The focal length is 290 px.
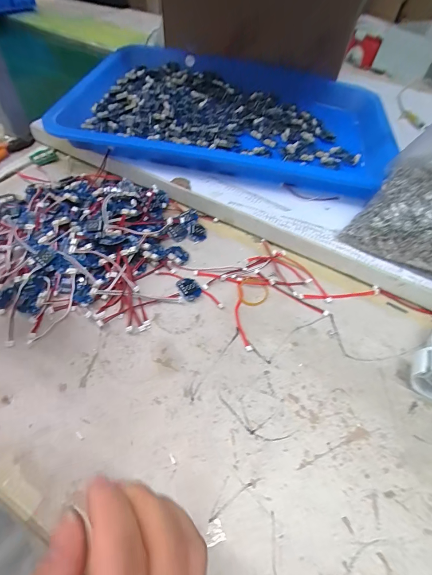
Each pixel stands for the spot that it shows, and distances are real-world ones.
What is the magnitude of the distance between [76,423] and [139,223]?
213mm

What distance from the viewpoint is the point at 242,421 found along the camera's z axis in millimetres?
238

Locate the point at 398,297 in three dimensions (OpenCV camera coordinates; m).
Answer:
(0.198, 0.011, 0.320)

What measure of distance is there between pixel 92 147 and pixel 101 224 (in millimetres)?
152

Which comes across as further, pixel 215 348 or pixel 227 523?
pixel 215 348

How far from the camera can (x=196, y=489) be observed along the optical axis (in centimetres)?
20.7

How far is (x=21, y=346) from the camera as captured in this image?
0.265 m

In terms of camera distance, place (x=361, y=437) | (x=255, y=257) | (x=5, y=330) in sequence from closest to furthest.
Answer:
(x=361, y=437) < (x=5, y=330) < (x=255, y=257)

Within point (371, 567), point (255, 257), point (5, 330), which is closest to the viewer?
point (371, 567)

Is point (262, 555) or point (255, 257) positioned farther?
point (255, 257)

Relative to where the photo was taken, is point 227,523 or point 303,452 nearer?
point 227,523

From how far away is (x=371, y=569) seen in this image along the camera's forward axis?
0.187m

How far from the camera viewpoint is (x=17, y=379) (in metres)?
0.246

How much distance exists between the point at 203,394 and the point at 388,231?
24.3 cm

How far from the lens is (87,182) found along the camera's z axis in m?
0.408

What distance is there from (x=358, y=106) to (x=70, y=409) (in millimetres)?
612

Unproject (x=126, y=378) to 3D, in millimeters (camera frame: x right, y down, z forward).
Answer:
(-78, 79, 255)

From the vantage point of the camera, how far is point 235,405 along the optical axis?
246 millimetres

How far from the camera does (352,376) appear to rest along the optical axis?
26.6 centimetres

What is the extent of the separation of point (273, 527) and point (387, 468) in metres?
0.099

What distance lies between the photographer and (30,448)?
0.216m

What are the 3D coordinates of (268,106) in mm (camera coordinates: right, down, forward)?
(91, -315, 510)

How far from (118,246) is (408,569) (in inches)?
13.54
